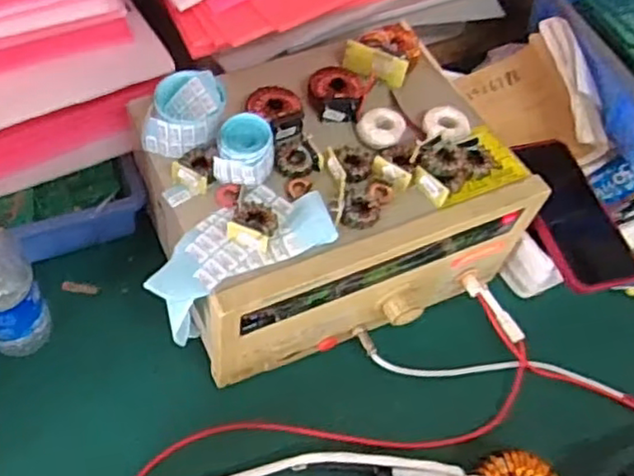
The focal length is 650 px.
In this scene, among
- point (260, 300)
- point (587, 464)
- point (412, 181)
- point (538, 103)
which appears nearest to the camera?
point (260, 300)

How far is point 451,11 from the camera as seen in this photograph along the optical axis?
2.709 feet

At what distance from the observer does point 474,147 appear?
611 millimetres

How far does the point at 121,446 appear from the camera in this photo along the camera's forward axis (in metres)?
0.62

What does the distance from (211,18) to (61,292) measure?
33.1 cm

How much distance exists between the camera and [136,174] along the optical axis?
0.69 meters

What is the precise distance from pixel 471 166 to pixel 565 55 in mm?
206

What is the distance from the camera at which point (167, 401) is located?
2.126 feet

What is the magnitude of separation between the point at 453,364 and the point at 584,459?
13.4 cm

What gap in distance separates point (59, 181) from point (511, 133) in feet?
1.71

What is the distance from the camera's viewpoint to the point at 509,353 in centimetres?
68.1

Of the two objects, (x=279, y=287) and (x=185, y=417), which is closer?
(x=279, y=287)

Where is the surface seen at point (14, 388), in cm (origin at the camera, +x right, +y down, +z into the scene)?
(-30.2, 15.1, 62.2)

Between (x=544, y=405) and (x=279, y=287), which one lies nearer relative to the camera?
(x=279, y=287)

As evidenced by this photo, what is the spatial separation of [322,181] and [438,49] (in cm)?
48.2

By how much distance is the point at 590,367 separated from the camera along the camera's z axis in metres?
0.78

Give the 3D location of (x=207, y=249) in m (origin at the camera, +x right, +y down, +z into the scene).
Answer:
(-0.092, 0.009, 0.532)

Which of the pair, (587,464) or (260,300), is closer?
(260,300)

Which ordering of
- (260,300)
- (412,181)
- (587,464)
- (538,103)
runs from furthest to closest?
(538,103) → (587,464) → (412,181) → (260,300)

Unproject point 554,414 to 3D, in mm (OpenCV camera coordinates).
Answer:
(217, 163, 667)

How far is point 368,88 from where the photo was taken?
647 millimetres

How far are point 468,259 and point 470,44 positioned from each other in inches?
17.42

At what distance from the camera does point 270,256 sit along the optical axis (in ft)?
1.76
